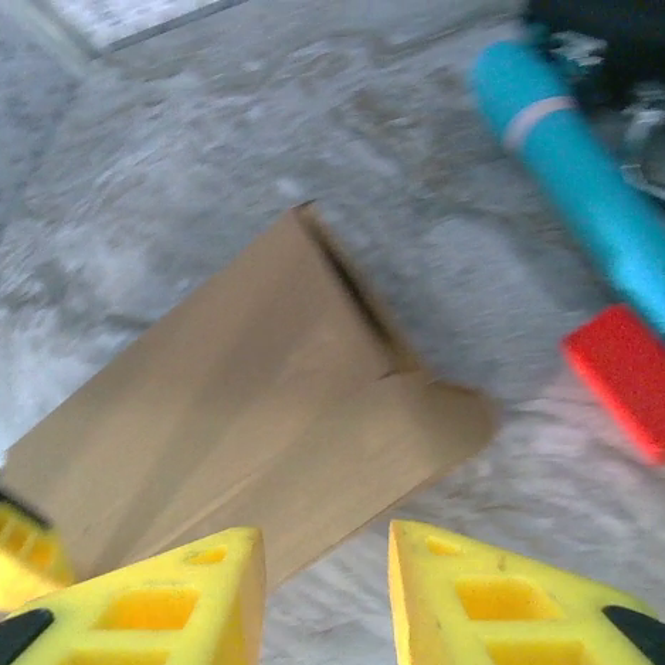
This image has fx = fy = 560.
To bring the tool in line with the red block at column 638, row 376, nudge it right.
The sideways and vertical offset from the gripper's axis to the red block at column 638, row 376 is 127 mm to the right and 35 mm down.
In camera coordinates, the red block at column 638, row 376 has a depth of 220 mm.
